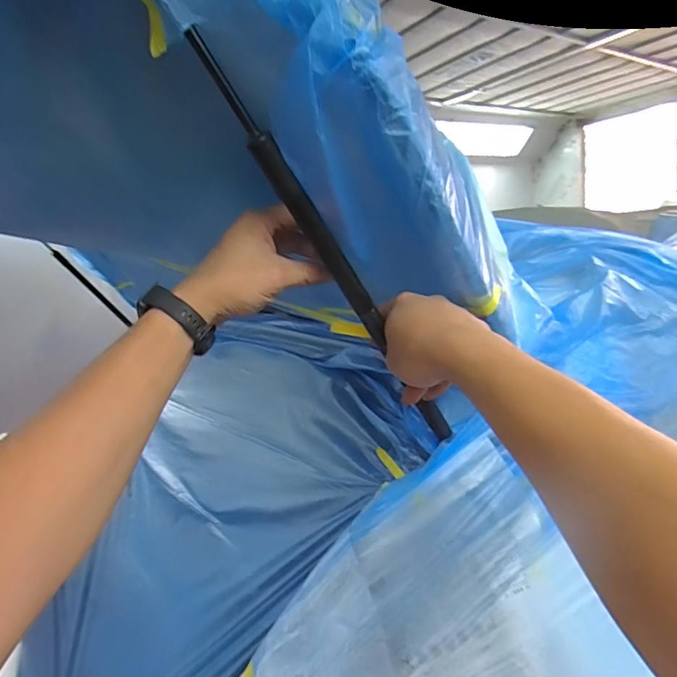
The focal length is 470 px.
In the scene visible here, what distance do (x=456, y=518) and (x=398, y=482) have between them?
70 mm

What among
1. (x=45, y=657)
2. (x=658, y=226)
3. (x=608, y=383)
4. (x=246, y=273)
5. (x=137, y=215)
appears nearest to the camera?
(x=246, y=273)

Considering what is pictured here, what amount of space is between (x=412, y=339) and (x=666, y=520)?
0.186 m

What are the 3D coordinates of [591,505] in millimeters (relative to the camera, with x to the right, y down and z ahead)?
(112, 74, 209)

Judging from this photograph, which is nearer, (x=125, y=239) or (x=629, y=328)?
(x=629, y=328)

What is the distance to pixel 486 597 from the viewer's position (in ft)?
1.268

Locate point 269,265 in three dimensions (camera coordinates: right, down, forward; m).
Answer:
(-0.054, -0.056, 0.368)

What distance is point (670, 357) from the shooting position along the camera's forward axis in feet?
1.851

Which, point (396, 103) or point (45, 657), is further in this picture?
point (45, 657)

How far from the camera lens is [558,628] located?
1.241 ft

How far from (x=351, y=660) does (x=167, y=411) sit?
824 mm

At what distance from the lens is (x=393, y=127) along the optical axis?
324 millimetres

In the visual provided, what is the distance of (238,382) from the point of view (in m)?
1.035

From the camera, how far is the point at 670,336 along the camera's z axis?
57.9cm

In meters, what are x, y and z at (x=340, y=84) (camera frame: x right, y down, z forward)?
(0.001, -0.169, 0.314)

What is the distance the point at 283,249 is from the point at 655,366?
451 millimetres

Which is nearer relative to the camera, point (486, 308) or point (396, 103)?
point (396, 103)

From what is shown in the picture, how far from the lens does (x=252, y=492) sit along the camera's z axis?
76.3cm

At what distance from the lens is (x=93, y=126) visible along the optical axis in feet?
1.723

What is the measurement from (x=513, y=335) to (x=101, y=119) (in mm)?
489

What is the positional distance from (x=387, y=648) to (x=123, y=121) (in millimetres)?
581

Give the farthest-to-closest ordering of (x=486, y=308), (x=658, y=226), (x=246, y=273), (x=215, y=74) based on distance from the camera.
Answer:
(x=658, y=226) > (x=486, y=308) > (x=246, y=273) > (x=215, y=74)

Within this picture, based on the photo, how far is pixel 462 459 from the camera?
1.592 feet
